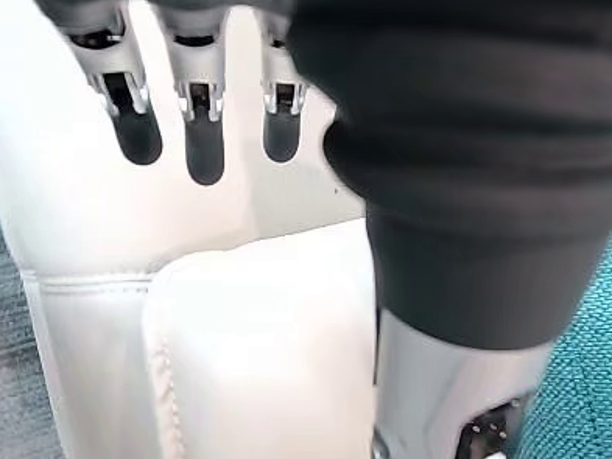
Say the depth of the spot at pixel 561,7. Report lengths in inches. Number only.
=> 2.0
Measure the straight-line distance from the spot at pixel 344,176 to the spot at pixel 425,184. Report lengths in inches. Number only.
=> 0.5
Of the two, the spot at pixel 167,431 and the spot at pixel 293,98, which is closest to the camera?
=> spot at pixel 293,98
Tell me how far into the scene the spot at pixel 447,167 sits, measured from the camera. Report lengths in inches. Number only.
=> 2.3
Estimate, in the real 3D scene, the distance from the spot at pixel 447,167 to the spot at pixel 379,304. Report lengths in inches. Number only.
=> 1.1
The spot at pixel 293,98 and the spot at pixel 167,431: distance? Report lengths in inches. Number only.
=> 5.3
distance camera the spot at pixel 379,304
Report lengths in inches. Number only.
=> 3.0
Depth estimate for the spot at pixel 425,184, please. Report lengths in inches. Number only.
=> 2.3
